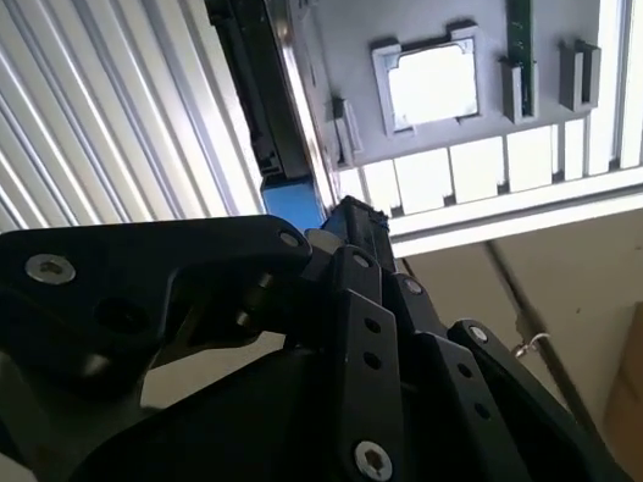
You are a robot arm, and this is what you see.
quick check: the spot at <581, 208> or the spot at <147, 343> closer to cam?
A: the spot at <581, 208>
B: the spot at <147, 343>
=> B
quick check: the spot at <598, 261> or the spot at <358, 5> closer to cam?
A: the spot at <358, 5>
B: the spot at <598, 261>
=> A
quick check: the spot at <387, 189> or the spot at <487, 73> closer to cam?
A: the spot at <387, 189>
B: the spot at <487, 73>
=> B
distance from camera to the spot at <114, 123>?
A: 18 centimetres
B: 33 centimetres
=> B
In three-dimensional space, how far apart are the spot at <581, 208> and the spot at <114, 123>?
A: 21 centimetres
B: 55 centimetres
C: 34 centimetres
D: 13 centimetres
=> C
Tell me how far it is between the spot at <147, 343> and the spot at <387, 189>.
A: 54 centimetres
B: 30 centimetres
C: 97 centimetres
=> B
